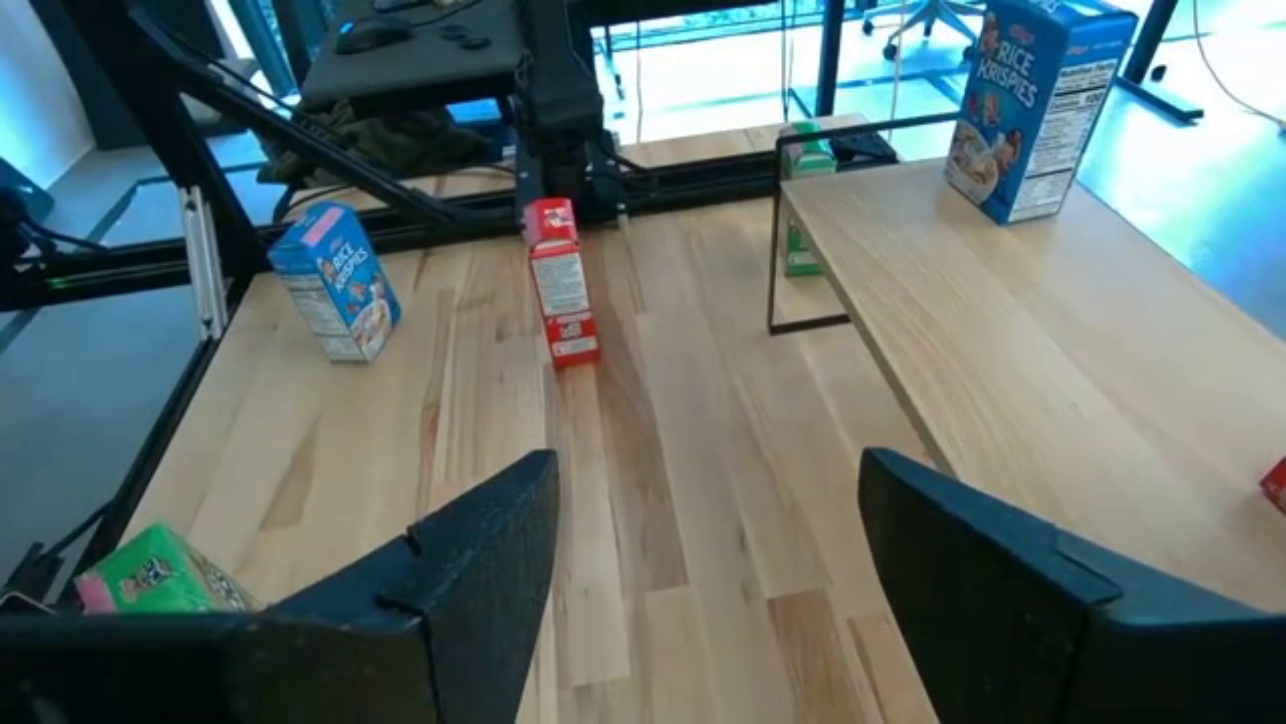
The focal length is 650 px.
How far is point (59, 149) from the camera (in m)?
3.112
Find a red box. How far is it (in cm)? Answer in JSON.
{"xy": [551, 238], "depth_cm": 49.5}
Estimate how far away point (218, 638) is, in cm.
3.6
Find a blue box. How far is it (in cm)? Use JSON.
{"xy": [1051, 41], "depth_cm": 35.2}
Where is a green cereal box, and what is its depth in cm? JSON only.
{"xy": [153, 580], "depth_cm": 30.7}
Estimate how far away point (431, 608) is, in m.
0.061
